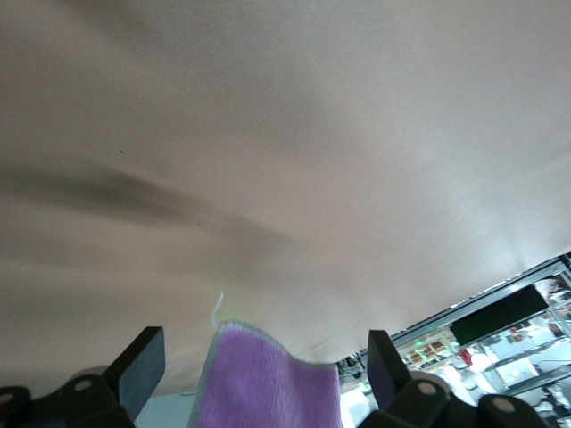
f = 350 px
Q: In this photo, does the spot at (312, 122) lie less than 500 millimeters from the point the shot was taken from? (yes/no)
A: Yes.
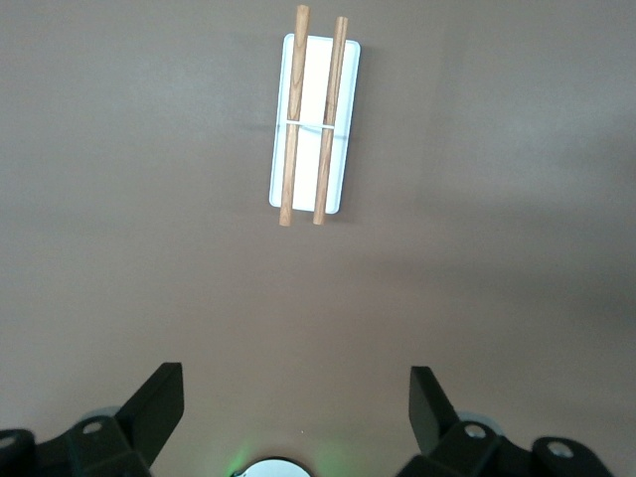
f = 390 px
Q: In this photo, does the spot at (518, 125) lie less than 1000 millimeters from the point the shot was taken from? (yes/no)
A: Yes.
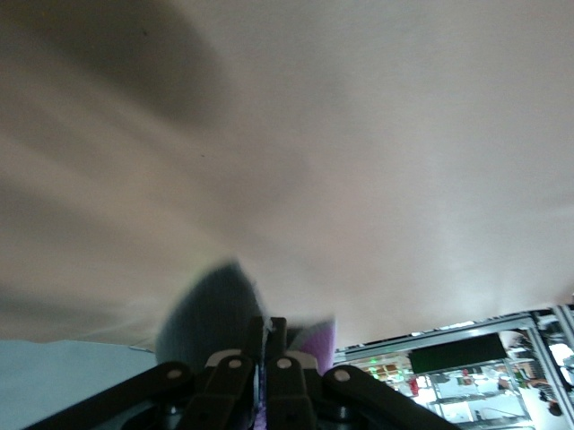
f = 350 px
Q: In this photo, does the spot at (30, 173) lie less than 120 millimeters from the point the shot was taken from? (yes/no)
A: No.
